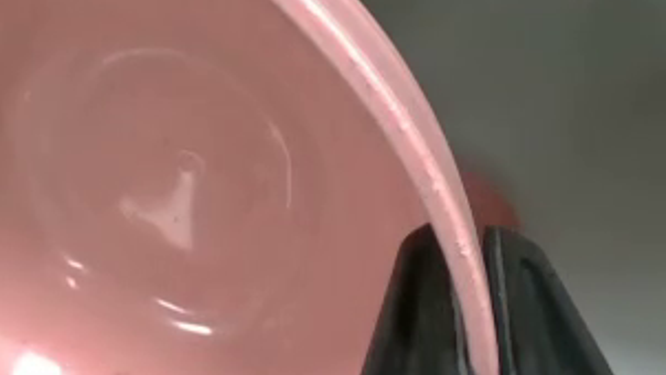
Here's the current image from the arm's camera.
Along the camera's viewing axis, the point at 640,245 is 45.9 centimeters out.
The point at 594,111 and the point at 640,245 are 16.3 centimeters apart.
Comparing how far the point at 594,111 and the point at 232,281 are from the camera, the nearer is the point at 232,281.
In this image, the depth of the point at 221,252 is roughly 15.6 centimeters.
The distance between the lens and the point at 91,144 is 15.2 centimeters.
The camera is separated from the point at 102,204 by 15.7 centimeters.
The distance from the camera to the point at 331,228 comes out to 14.0 centimeters.
